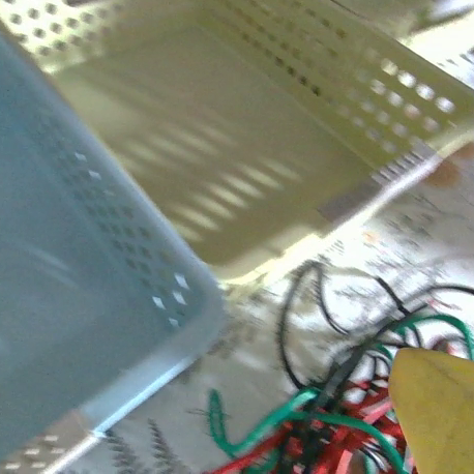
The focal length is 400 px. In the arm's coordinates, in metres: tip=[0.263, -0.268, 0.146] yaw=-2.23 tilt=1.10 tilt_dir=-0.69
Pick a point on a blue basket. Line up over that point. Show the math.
Blue basket: pixel (3, 243)
Spot straight below the gripper: (174, 455)
Offset right in the picture ≈ -0.109 m
Offset up in the picture ≈ 0.118 m
Picture right, in the arm's axes = (cos(yaw), sin(yaw)) = (cos(-2.23), sin(-2.23)) = (-0.612, -0.790)
Picture up, in the arm's axes = (-sin(yaw), cos(yaw)) = (0.790, -0.612)
Move = offset right × picture right + offset up × picture up = -0.109 × (-0.612, -0.790) + 0.118 × (0.790, -0.612) = (0.160, 0.014) m
New position = tip + move = (0.263, -0.268) + (0.160, 0.014) = (0.423, -0.254) m
Distance to move = √(0.160² + 0.014²) = 0.161 m
Already lined up (within 0.02 m)? 0.161 ≥ 0.02, so no
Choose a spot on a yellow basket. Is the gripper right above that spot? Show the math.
Yellow basket: pixel (270, 119)
Spot straight below the gripper: (174, 455)
Offset right in the picture ≈ 0.078 m
Offset up in the picture ≈ 0.242 m
Picture right, in the arm's axes = (cos(yaw), sin(yaw)) = (cos(-2.23), sin(-2.23)) = (-0.612, -0.790)
Picture up, in the arm's axes = (-sin(yaw), cos(yaw)) = (0.790, -0.612)
Move = offset right × picture right + offset up × picture up = 0.078 × (-0.612, -0.790) + 0.242 × (0.790, -0.612) = (0.143, -0.210) m
New position = tip + move = (0.263, -0.268) + (0.143, -0.210) = (0.406, -0.478) m
Distance to move = √(0.143² + (-0.210)²) = 0.254 m
Lined up (within 0.02 m)? 0.254 ≥ 0.02, so no
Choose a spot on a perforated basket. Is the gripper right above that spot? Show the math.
Perforated basket: pixel (440, 16)
Spot straight below the gripper: (174, 455)
Offset right in the picture ≈ 0.195 m
Offset up in the picture ≈ 0.272 m
Picture right, in the arm's axes = (cos(yaw), sin(yaw)) = (cos(-2.23), sin(-2.23)) = (-0.612, -0.790)
Picture up, in the arm's axes = (-sin(yaw), cos(yaw)) = (0.790, -0.612)
Move = offset right × picture right + offset up × picture up = 0.195 × (-0.612, -0.790) + 0.272 × (0.790, -0.612) = (0.096, -0.321) m
New position = tip + move = (0.263, -0.268) + (0.096, -0.321) = (0.359, -0.589) m
Distance to move = √(0.096² + (-0.321)²) = 0.335 m
Lined up (within 0.02 m)? 0.335 ≥ 0.02, so no
